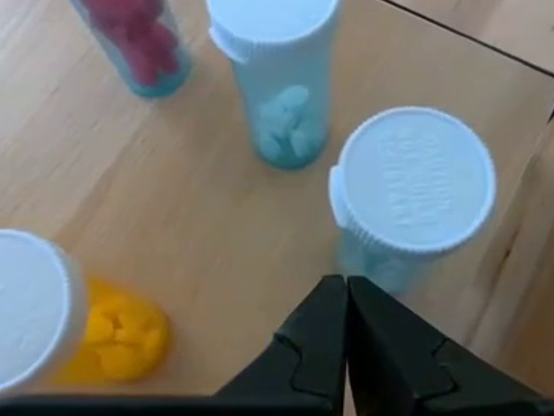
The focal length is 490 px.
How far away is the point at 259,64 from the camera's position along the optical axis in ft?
0.320

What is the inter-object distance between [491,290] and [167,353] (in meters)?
0.115

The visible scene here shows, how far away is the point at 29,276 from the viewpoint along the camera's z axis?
0.078 metres

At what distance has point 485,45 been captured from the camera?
5.97 inches

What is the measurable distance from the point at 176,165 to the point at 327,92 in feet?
0.168

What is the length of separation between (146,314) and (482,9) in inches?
7.44

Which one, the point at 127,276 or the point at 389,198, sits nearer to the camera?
the point at 389,198

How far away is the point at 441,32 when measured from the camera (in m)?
0.155

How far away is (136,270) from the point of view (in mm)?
138

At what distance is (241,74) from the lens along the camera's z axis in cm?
10.6

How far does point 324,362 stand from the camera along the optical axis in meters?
0.066

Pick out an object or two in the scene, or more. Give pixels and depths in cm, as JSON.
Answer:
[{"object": "light-wood shelf", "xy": [170, 198], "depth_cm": 14.5}]

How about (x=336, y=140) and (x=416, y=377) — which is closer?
(x=416, y=377)

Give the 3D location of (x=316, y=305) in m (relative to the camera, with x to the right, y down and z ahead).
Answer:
(0.007, 0.018, 0.088)

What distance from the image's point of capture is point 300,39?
9.0cm

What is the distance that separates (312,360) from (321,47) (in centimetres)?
6.2

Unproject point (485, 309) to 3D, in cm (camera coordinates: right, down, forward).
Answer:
(7.5, 3.6, 16.9)

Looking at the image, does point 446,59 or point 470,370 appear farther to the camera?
point 446,59
